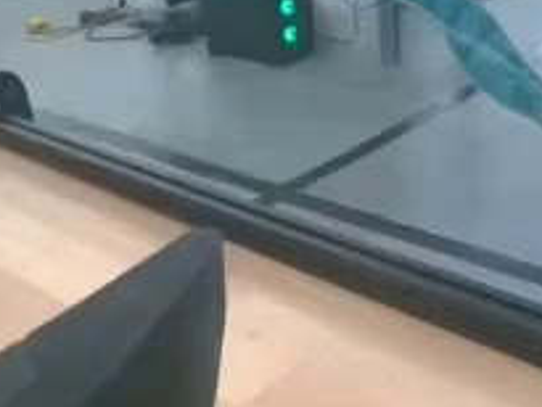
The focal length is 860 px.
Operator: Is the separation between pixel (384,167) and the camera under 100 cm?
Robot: no
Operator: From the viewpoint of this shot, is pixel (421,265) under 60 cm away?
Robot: yes
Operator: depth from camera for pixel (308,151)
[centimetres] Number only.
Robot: 268.4
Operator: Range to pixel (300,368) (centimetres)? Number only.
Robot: 38.8
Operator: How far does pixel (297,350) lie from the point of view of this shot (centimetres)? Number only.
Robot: 40.0
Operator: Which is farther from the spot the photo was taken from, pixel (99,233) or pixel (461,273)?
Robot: pixel (99,233)
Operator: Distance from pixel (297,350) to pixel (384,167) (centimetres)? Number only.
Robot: 214.8
